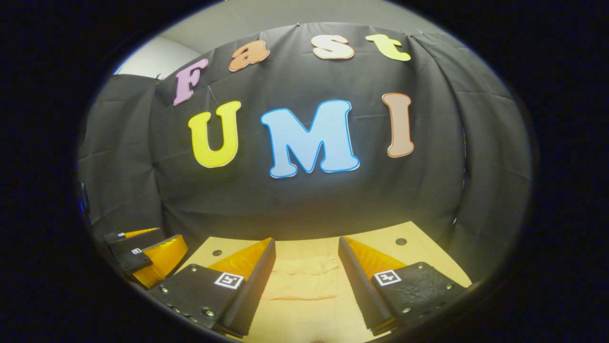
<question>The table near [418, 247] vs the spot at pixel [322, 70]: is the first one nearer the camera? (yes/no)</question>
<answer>yes</answer>
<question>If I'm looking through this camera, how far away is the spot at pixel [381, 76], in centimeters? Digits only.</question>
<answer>50.5</answer>
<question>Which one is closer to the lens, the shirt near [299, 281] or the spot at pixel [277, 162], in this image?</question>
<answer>shirt near [299, 281]</answer>
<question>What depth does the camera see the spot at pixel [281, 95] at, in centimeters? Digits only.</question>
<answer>57.2</answer>
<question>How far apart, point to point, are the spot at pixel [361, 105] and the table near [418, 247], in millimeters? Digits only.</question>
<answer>734</answer>
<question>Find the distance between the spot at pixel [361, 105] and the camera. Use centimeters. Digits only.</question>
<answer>54.7</answer>
